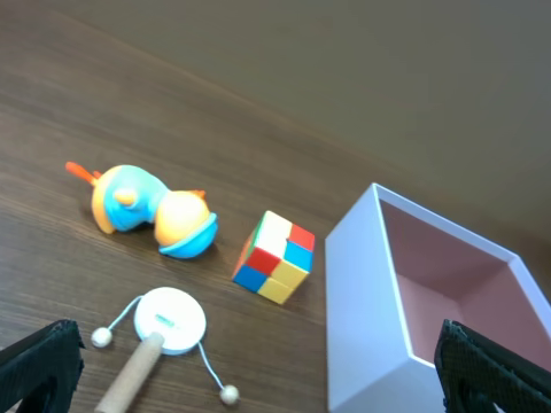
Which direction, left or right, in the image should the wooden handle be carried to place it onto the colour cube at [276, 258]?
right
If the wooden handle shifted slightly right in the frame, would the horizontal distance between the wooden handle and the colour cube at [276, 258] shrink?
yes
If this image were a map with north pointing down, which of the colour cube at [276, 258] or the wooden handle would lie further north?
the wooden handle
